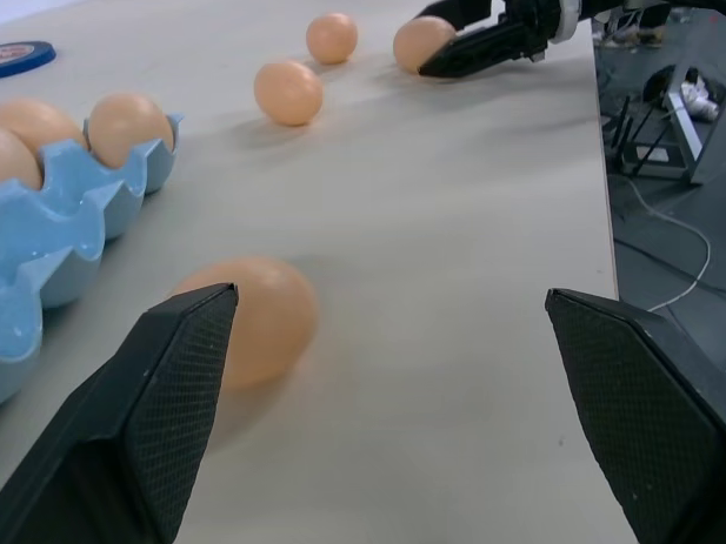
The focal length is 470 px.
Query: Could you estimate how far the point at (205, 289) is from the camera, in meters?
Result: 0.097 meters or so.
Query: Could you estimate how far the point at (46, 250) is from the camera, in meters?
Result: 0.194 meters or so.
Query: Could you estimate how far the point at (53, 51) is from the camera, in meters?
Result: 0.529 meters or so.
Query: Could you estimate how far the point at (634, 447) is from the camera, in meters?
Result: 0.071 meters or so.
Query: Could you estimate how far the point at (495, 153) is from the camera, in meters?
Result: 0.264 meters or so.
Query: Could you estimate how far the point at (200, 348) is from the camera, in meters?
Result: 0.080 meters or so.
